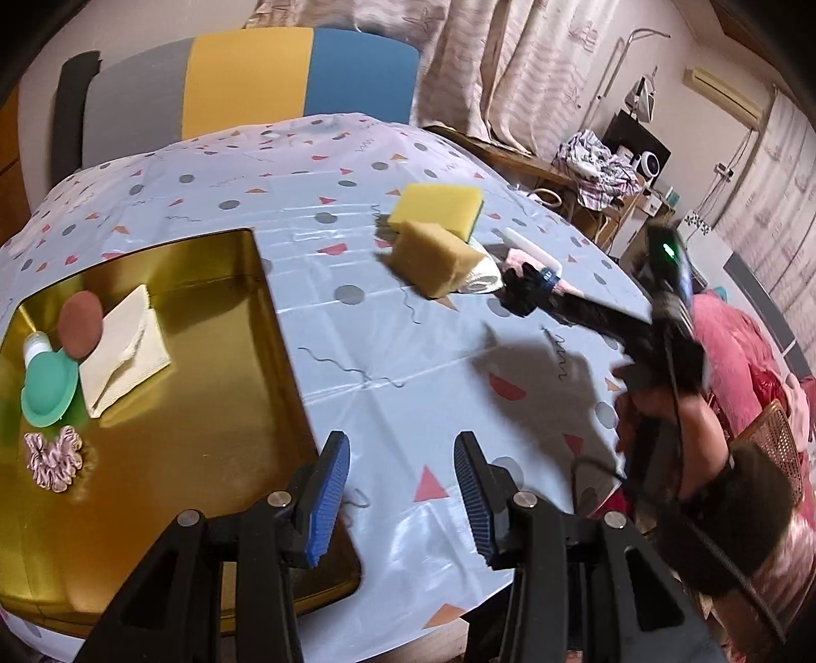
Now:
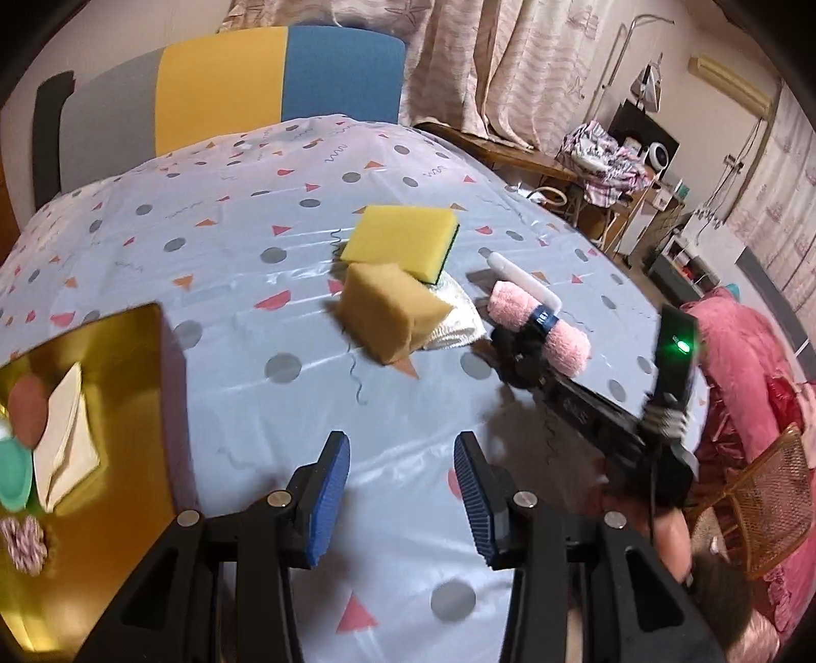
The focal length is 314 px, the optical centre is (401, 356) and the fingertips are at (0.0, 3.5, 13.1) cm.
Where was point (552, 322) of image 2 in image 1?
[555, 280]
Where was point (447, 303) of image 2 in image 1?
[481, 253]
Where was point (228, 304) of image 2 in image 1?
[292, 249]
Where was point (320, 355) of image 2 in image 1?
[378, 288]
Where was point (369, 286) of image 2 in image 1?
[423, 235]
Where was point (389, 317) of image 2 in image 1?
[440, 257]
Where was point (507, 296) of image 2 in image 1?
[519, 259]
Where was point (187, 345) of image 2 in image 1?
[267, 271]
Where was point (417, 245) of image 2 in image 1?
[454, 211]
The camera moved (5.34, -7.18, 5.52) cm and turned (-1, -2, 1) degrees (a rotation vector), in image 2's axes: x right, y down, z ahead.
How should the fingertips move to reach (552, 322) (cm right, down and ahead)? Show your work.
Same point in image 1: (555, 280)
Lens distortion: too large to triangulate
Depth by eye ≈ 28.9 cm
Right of the camera ≈ 15.2 cm
Down from the camera ≈ -3.4 cm
Offset = (right, down, depth) - fingertips = (15.2, -3.4, 28.9) - (0.0, 3.5, 13.1) = (15.2, -6.9, 15.8) cm
Between the fingers? no
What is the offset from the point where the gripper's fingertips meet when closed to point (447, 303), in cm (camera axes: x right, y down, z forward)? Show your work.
Same point in image 1: (481, 253)
Lens distortion: too large to triangulate
Depth by eye ≈ 24.5 cm
Right of the camera = (x - centre x) · depth / focal length = (447 - 401) · 24.5 / 314 = 3.6 cm
Down from the camera = (y - centre y) · depth / focal length = (303 - 356) · 24.5 / 314 = -4.1 cm
Offset = (right, down, depth) - fingertips = (3.6, -4.1, 24.5) - (0.0, 3.5, 13.1) = (3.6, -7.6, 11.4) cm
Between the fingers? no
